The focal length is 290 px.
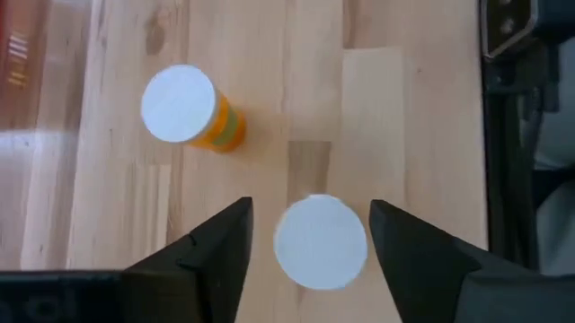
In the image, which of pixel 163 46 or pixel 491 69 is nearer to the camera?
pixel 491 69

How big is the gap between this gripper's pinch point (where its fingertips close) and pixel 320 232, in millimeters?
37

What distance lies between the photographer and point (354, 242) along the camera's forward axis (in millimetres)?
139

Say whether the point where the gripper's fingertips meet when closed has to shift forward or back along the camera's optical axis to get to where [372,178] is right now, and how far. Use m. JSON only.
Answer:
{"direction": "forward", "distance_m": 0.095}

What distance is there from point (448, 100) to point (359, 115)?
62 mm

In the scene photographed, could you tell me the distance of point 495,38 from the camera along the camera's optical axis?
7.07 inches

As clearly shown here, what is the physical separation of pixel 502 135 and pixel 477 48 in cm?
6.4

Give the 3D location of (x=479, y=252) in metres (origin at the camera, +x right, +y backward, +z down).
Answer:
(0.044, -0.067, 0.020)

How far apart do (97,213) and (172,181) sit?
0.231 feet

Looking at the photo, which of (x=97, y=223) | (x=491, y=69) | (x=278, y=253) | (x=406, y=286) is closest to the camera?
(x=406, y=286)

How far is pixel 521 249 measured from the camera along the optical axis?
0.183m

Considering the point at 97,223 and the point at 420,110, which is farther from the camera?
the point at 97,223

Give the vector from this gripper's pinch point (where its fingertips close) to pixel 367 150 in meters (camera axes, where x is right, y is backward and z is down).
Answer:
(0.045, -0.098, -0.029)

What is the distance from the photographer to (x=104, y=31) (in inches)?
9.96

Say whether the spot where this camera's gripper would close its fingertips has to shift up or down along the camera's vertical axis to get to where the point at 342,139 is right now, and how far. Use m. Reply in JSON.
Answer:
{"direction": "up", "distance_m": 0.037}

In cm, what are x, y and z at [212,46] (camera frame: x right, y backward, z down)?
(-6.3, -23.5, -9.6)

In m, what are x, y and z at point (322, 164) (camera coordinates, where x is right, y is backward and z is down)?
(0.024, -0.211, 0.000)

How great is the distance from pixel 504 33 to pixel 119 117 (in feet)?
0.923

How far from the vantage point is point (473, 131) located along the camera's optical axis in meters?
0.197

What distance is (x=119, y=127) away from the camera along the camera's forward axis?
0.790 ft

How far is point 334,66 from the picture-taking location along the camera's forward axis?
21.7cm

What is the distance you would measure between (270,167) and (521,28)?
17.1cm

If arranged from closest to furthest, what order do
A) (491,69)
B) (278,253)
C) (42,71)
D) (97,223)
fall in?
1. (278,253)
2. (491,69)
3. (97,223)
4. (42,71)

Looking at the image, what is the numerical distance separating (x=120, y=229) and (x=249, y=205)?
18.3 centimetres

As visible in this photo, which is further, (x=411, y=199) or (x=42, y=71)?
(x=42, y=71)

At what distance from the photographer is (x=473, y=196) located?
0.633 ft

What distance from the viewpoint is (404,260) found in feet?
0.266
